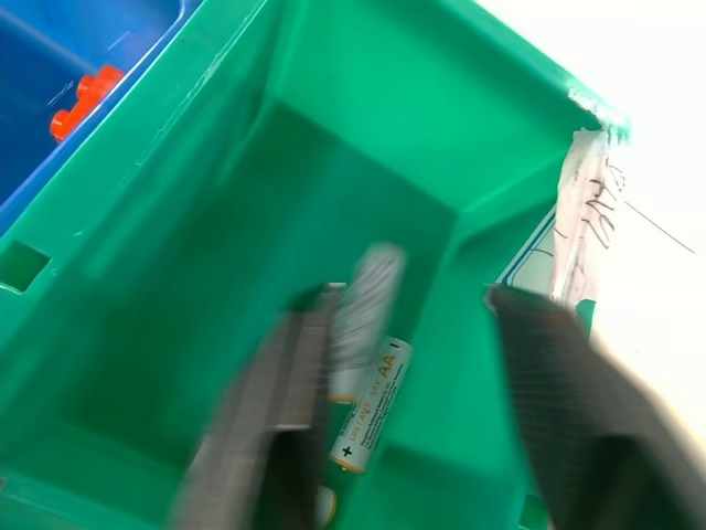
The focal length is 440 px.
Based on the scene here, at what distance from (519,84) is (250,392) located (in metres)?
0.141

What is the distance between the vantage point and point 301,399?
61 mm

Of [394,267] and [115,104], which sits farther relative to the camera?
[394,267]

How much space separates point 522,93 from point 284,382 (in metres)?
0.138

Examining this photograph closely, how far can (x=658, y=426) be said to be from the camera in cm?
6.2

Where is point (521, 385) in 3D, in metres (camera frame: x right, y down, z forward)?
(0.031, 0.021, 0.077)

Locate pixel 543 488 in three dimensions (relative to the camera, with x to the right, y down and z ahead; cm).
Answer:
(3.2, 3.7, 7.0)

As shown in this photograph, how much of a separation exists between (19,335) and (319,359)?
0.064m

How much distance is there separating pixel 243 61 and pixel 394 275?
10.9cm

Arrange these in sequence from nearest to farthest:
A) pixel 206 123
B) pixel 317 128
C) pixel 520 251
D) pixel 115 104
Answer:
1. pixel 115 104
2. pixel 206 123
3. pixel 520 251
4. pixel 317 128

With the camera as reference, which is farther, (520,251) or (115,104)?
(520,251)

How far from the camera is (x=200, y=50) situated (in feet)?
0.364

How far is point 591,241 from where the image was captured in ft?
0.448

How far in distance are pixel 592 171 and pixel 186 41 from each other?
0.132 metres

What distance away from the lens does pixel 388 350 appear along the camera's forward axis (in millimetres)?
187

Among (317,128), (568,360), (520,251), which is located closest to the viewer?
(568,360)

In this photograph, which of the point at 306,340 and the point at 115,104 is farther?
the point at 115,104

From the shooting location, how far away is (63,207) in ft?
0.290

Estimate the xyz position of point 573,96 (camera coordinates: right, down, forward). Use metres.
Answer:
(0.078, -0.058, 0.149)

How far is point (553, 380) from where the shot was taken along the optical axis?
6.8 centimetres

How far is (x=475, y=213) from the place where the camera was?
0.717 feet

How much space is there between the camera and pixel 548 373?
6.9cm
